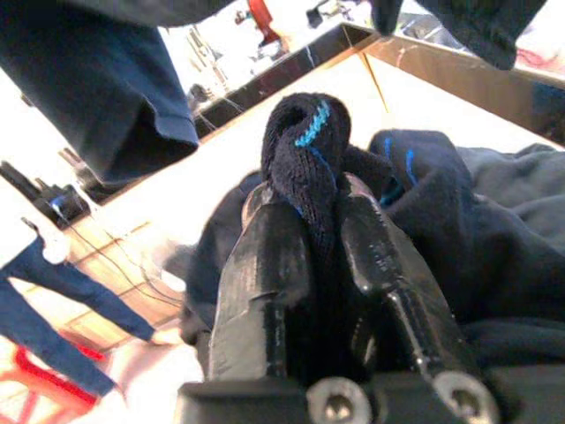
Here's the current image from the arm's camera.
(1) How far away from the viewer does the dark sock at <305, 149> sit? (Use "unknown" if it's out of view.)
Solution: 75mm.
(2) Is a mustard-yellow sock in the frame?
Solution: No.
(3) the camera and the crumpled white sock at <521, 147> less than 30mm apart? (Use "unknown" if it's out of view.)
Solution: unknown
